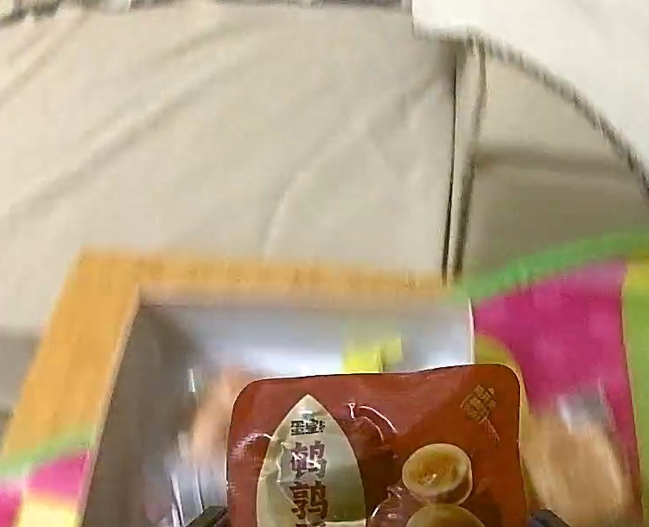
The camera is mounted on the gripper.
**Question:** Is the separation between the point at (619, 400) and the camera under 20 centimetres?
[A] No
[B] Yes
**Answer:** [A] No

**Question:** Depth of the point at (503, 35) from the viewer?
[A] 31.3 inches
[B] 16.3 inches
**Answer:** [B] 16.3 inches

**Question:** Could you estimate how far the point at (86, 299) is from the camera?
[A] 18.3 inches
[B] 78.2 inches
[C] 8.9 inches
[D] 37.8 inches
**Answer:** [A] 18.3 inches

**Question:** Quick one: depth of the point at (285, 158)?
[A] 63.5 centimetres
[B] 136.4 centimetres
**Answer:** [A] 63.5 centimetres

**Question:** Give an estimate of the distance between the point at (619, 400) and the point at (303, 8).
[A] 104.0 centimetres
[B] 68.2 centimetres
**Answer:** [B] 68.2 centimetres

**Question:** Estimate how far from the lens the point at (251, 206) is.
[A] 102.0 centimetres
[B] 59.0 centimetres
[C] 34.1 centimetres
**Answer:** [B] 59.0 centimetres

